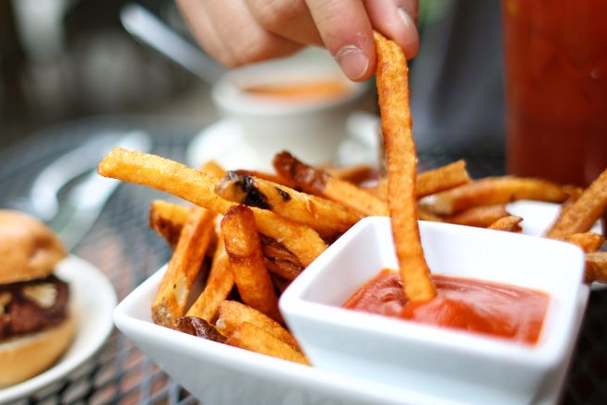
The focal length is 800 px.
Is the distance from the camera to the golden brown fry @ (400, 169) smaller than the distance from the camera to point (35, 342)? yes
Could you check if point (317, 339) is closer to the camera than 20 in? yes
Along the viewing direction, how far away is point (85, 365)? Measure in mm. 337 mm
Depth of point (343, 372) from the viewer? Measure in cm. 22.8 cm
